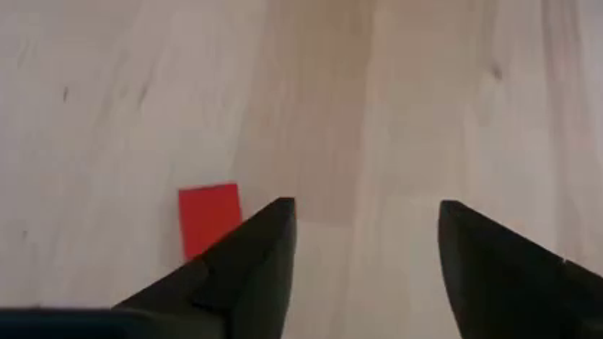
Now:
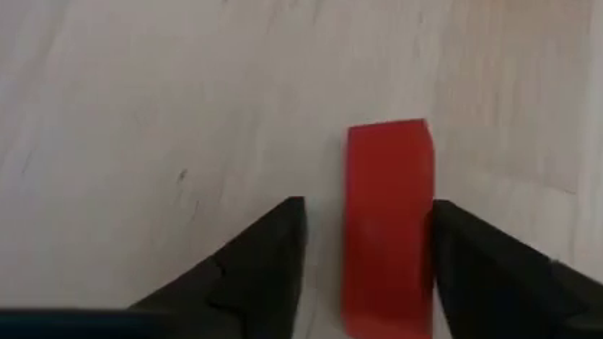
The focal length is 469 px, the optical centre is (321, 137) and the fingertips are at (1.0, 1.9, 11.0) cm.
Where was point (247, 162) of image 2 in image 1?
[80, 226]
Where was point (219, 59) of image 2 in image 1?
[59, 144]
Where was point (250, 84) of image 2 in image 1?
[84, 163]
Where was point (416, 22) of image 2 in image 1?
[221, 106]
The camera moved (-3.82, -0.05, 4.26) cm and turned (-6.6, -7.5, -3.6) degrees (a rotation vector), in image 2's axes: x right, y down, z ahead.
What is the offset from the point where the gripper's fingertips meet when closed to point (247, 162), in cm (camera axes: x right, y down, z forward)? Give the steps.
Match in image 1: (80, 226)
Lens distortion: small
Without the rotation = (80, 226) rotated by (6.6, 7.5, 3.6) degrees = (153, 155)
Shift in x = 153 - 247 = -94 px
Pixels from centre = 153 - 321 = -168 px
Depth = (focal length * move right - pixels from centre * move ahead) / shift = (469 * (-3.82) - (-168) * 4.26) / (-94) = (-1791.58 - (-715.68)) / (-94) = -1075.9 / (-94) = 11.4 cm
Right of the camera = (x - centre x) * depth / focal length = (247 - 321) * 11.4 / 469 = -1.8 cm
Down from the camera = (y - centre y) * depth / focal length = (162 - 137) * 11.4 / 469 = 0.6 cm
Offset = (right, down, depth) - fingertips = (-1.8, 0.6, 11.4) - (1.0, 1.9, 11.0) = (-2.8, -1.3, 0.4) cm
Would closing now pinch that exact spot? maybe
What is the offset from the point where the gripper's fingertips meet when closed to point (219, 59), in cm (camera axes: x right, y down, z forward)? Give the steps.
Match in image 1: (59, 144)
Lens distortion: small
Without the rotation = (59, 144) rotated by (6.6, 7.5, 3.6) degrees = (135, 77)
Shift in x = 135 - 219 = -84 px
Pixels from centre = 135 - 321 = -186 px
Depth = (focal length * move right - pixels from centre * move ahead) / shift = (469 * (-3.82) - (-186) * 4.26) / (-84) = (-1791.58 - (-792.36)) / (-84) = -999.22 / (-84) = 11.9 cm
Right of the camera = (x - centre x) * depth / focal length = (219 - 321) * 11.9 / 469 = -2.6 cm
Down from the camera = (y - centre y) * depth / focal length = (59 - 137) * 11.9 / 469 = -2.0 cm
Offset = (right, down, depth) - fingertips = (-2.6, -2.0, 11.9) - (1.0, 1.9, 11.0) = (-3.6, -3.9, 0.9) cm
Would closing now pinch that exact spot? no
